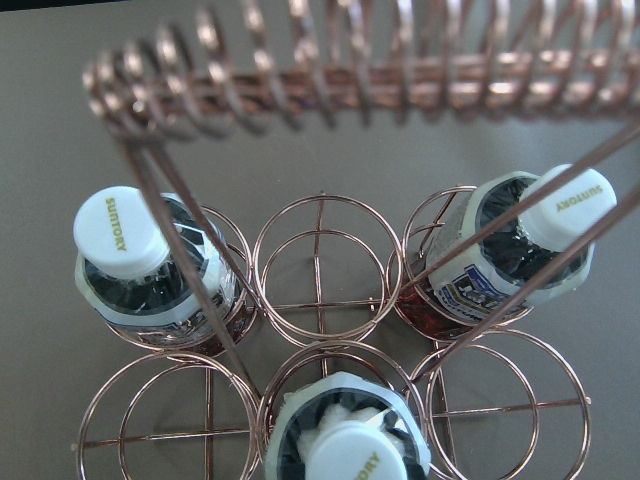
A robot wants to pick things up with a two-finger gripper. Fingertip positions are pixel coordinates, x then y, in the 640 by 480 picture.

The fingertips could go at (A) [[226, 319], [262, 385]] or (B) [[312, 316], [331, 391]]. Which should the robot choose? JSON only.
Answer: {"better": "B", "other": "finger_hits_object"}

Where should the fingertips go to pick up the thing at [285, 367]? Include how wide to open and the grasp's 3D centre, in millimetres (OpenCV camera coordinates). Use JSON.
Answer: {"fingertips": [[301, 327], [319, 380]], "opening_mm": 38, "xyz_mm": [-7, 76, 317]}

